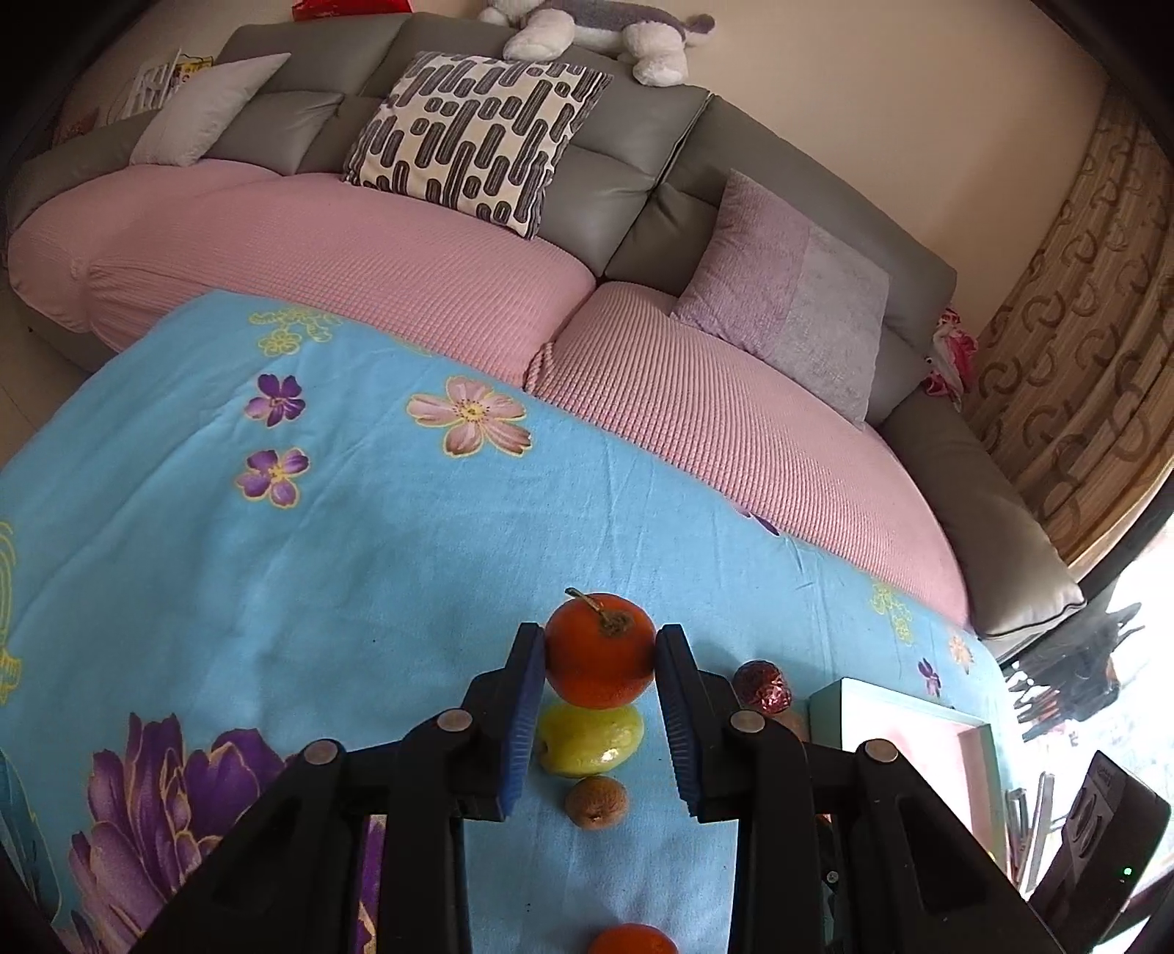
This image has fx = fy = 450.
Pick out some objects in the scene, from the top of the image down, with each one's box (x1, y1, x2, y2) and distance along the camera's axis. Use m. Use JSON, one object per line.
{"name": "purple gray pillow", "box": [674, 170, 889, 427], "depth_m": 0.624}
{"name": "red foil-wrapped candy", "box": [732, 660, 792, 716], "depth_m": 0.229}
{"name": "yellow-green fruit", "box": [536, 702, 644, 777], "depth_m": 0.167}
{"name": "brown round nut", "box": [772, 705, 810, 743], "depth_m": 0.254}
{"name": "brown round nut", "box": [564, 775, 629, 831], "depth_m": 0.159}

